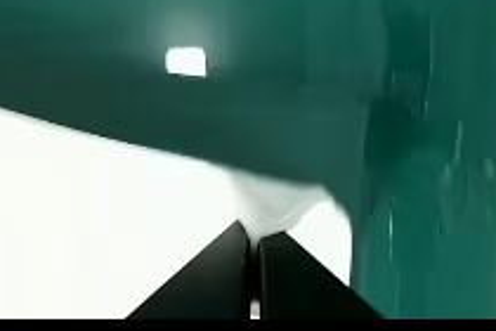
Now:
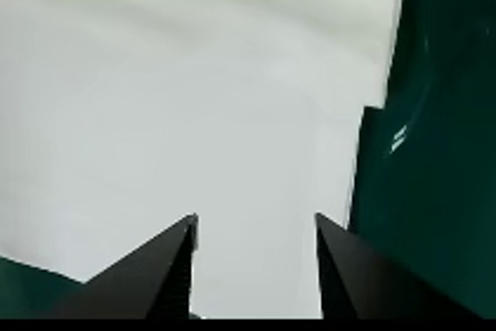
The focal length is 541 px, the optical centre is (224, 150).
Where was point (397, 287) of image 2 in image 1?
on the gripper
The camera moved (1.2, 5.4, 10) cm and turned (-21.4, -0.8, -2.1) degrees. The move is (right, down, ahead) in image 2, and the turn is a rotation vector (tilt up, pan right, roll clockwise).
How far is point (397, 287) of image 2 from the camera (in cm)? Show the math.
Same point in image 1: it moves with the camera, so can't triangulate
Depth by eye ≈ 11.9 cm
